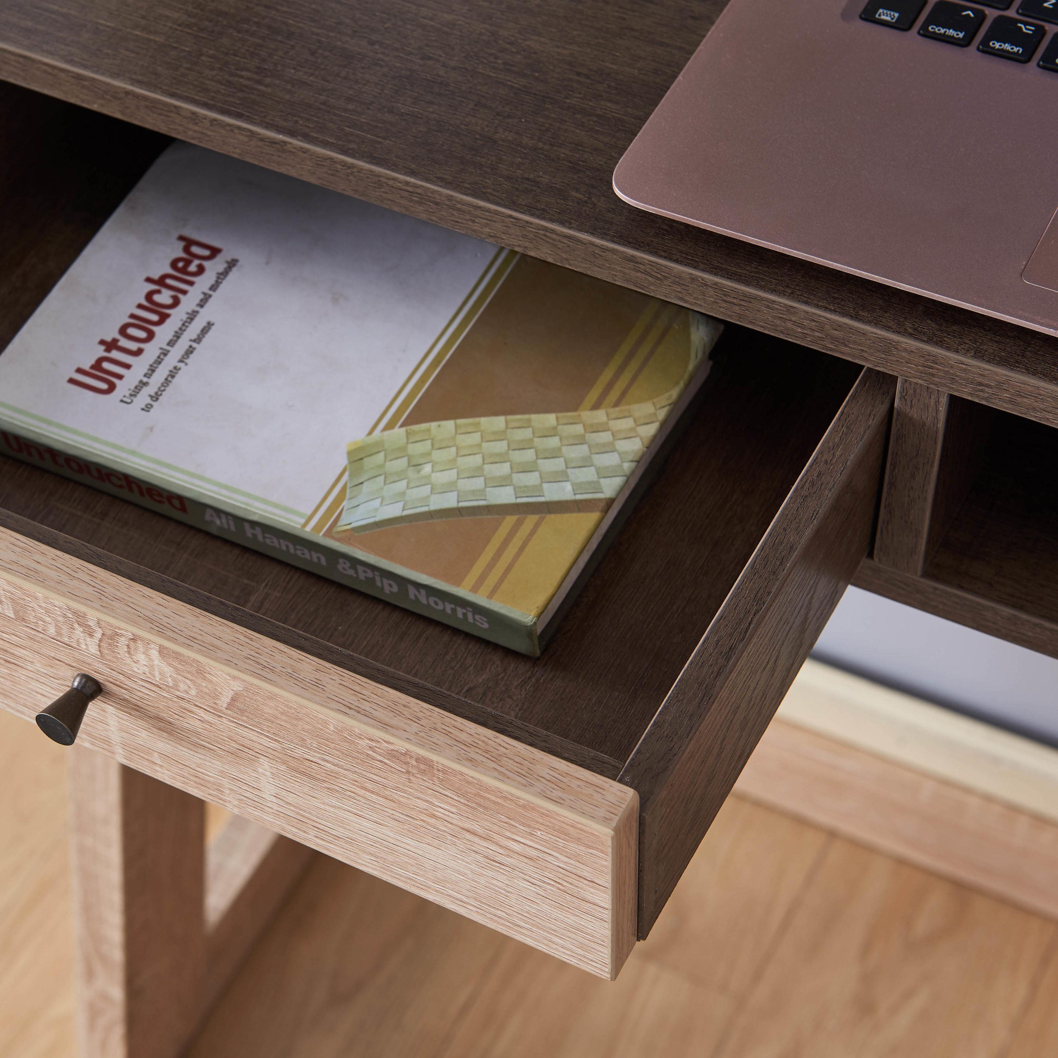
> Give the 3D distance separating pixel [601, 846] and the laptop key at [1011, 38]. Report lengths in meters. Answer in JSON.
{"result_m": 0.26}
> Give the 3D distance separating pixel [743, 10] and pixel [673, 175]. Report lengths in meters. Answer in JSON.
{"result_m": 0.07}
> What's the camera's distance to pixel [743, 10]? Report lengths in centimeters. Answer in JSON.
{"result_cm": 60}
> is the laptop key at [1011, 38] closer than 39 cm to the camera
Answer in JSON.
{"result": false}
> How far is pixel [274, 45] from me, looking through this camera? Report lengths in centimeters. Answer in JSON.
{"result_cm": 62}
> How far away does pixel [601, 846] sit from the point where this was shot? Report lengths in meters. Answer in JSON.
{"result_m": 0.51}
